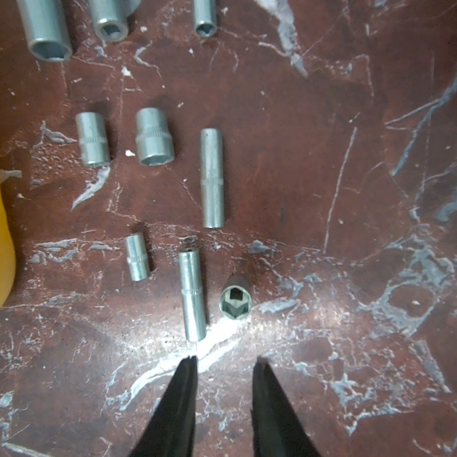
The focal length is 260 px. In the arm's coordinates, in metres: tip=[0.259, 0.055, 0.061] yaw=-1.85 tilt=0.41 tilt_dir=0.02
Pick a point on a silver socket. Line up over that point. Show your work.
Silver socket: pixel (188, 259)
Spot straight below the gripper: (235, 313)
Gap right in the picture ≈ -0.024 m
Gap up in the picture ≈ 0.030 m
Picture right, in the arm's axes = (cos(yaw), sin(yaw)) = (cos(-1.85), sin(-1.85)) = (-0.276, -0.961)
Picture up, in the arm's axes = (-sin(yaw), cos(yaw)) = (0.961, -0.276)
Move = gap right × picture right + gap up × picture up = -0.024 × (-0.276, -0.961) + 0.030 × (0.961, -0.276) = (0.035, 0.015) m
New position = tip + move = (0.259, 0.055) + (0.035, 0.015) = (0.294, 0.070) m
Length of the move = √(0.035² + 0.015²) = 0.038 m
Lined up before moving (within 0.02 m)? 0.038 ≥ 0.02, so no
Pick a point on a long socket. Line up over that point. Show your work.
Long socket: pixel (211, 138)
Spot straight below the gripper: (235, 313)
Gap right in the picture ≈ -0.012 m
Gap up in the picture ≈ 0.088 m
Picture right, in the arm's axes = (cos(yaw), sin(yaw)) = (cos(-1.85), sin(-1.85)) = (-0.276, -0.961)
Picture up, in the arm's axes = (-sin(yaw), cos(yaw)) = (0.961, -0.276)
Move = gap right × picture right + gap up × picture up = -0.012 × (-0.276, -0.961) + 0.088 × (0.961, -0.276) = (0.088, -0.013) m
New position = tip + move = (0.259, 0.055) + (0.088, -0.013) = (0.347, 0.042) m
Length of the move = √(0.088² + (-0.013)²) = 0.089 m
Lined up before moving (within 0.02 m)? 0.089 ≥ 0.02, so no
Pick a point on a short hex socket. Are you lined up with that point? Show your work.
Short hex socket: pixel (89, 121)
Spot straight below the gripper: (235, 313)
Gap right in the picture ≈ -0.076 m
Gap up in the picture ≈ 0.097 m
Picture right, in the arm's axes = (cos(yaw), sin(yaw)) = (cos(-1.85), sin(-1.85)) = (-0.276, -0.961)
Picture up, in the arm's axes = (-sin(yaw), cos(yaw)) = (0.961, -0.276)
Move = gap right × picture right + gap up × picture up = -0.076 × (-0.276, -0.961) + 0.097 × (0.961, -0.276) = (0.114, 0.046) m
New position = tip + move = (0.259, 0.055) + (0.114, 0.046) = (0.373, 0.101) m
Length of the move = √(0.114² + 0.046²) = 0.123 m
Lined up (within 0.02 m)? 0.123 ≥ 0.02, so no
